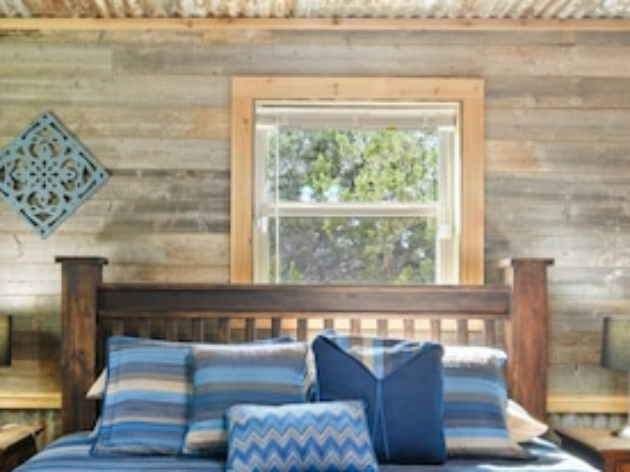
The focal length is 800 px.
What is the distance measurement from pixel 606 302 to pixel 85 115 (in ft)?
8.01

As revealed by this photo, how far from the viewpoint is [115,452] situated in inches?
101

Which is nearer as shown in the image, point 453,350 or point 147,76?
point 453,350

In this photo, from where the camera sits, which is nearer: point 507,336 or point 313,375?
point 313,375

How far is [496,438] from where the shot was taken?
2675 millimetres

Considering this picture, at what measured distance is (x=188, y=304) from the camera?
10.9 feet

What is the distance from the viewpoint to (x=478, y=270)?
11.7 feet

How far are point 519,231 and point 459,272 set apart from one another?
0.32m

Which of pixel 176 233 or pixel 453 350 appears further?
pixel 176 233

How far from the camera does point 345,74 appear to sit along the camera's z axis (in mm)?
3650

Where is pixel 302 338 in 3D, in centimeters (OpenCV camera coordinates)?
(-6, 44, 337)

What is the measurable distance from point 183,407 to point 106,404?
275 mm

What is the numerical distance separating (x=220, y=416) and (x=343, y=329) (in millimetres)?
933

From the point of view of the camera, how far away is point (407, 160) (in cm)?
370

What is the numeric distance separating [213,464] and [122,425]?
1.20 feet

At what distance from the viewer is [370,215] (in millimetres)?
3676

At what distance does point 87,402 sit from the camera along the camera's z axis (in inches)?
126

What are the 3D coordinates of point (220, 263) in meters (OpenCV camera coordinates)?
(-0.42, 0.13, 3.55)

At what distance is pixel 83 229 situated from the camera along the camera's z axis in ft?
11.5

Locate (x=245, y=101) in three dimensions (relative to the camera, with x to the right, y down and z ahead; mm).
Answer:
(-313, -589, 3594)

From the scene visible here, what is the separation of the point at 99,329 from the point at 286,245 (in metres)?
0.91
